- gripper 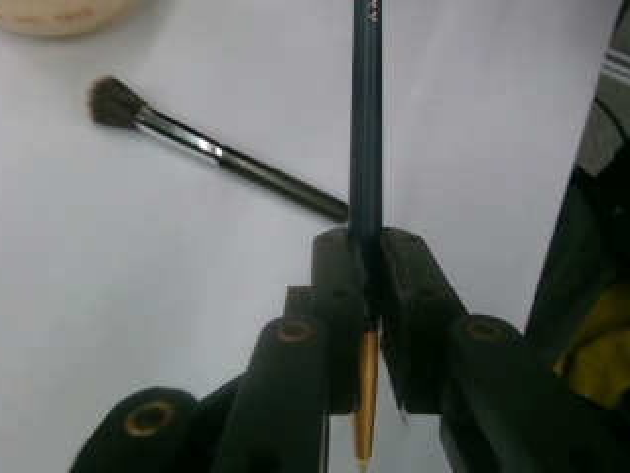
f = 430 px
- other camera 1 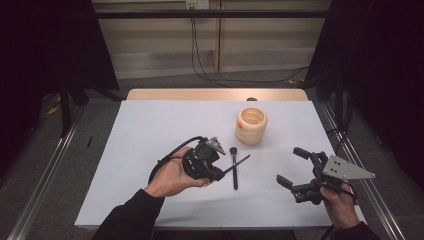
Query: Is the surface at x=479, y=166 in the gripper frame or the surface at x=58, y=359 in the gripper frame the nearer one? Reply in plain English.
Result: The surface at x=58, y=359 in the gripper frame, I think.
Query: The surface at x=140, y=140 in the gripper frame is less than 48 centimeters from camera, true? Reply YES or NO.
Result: YES
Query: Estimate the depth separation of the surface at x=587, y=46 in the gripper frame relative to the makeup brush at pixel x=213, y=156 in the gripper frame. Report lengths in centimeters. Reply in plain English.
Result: 4.8 centimeters farther.
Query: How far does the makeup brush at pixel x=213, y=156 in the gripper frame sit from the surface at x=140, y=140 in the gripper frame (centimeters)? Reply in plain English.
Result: Best guess: 4.2 centimeters.
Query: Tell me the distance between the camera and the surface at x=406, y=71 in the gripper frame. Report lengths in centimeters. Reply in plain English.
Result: The camera is 25.4 centimeters from the surface at x=406, y=71 in the gripper frame.
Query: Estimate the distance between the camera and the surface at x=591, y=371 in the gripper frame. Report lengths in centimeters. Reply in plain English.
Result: It's 27.4 centimeters away.
